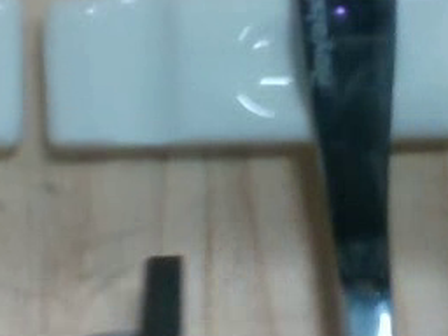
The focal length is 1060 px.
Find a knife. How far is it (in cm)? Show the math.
Location: (342, 41)
Endpoints: (303, 81), (394, 74)
Size in the image = √((394 - 303)² + (81 - 74)²) = 91 px
Actual size ≈ 1.8 cm
Depth = focal length · actual size / size in the image = 1060 · 1.8 / 91 = 21.0 cm
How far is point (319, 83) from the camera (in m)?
0.213
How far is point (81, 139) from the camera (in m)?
0.219
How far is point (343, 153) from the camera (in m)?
0.214
